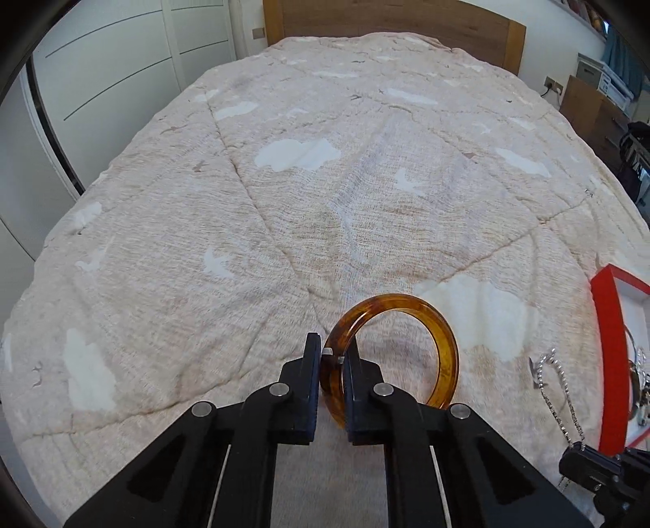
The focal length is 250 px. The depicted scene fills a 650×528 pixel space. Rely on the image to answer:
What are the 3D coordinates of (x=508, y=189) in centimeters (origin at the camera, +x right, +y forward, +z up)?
(22.9, 24.9, 11.3)

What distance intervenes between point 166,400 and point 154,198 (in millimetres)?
242

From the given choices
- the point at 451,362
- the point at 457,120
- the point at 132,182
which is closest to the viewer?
the point at 451,362

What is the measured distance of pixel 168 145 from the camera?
0.34 metres

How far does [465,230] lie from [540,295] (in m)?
0.10

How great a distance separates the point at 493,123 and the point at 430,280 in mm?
484

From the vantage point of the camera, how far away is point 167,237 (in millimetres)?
205

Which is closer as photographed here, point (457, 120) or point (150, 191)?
point (150, 191)

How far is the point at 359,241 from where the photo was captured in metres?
0.20

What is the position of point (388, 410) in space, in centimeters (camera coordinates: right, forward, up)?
(1.8, 7.0, -4.2)

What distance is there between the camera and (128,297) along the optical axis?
0.17 m

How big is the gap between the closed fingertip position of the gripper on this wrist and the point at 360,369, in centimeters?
4.0

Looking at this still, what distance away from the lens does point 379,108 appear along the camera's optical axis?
0.36 meters

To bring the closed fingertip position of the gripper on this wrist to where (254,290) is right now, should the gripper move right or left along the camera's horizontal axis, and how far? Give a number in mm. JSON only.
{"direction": "left", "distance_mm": 54}

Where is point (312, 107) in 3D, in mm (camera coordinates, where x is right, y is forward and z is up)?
(-31, 359, 291)

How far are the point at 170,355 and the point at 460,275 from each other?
22.7 centimetres

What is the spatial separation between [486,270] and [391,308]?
119mm

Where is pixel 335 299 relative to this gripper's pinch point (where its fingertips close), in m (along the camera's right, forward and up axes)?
(0.004, 0.043, 0.019)

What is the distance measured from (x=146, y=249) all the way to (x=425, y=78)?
32.54 inches

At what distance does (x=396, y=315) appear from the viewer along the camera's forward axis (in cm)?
16.7

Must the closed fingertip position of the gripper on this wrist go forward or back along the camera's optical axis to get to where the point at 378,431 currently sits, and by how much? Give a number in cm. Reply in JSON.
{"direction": "back", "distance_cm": 6.6}

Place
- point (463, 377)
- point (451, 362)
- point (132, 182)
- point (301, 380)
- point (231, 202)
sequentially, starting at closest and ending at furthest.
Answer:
point (301, 380) → point (451, 362) → point (463, 377) → point (231, 202) → point (132, 182)

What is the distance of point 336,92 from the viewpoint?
411mm

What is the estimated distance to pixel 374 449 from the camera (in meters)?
0.12

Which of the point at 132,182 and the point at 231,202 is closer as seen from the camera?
the point at 231,202

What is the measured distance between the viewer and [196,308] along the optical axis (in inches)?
6.48
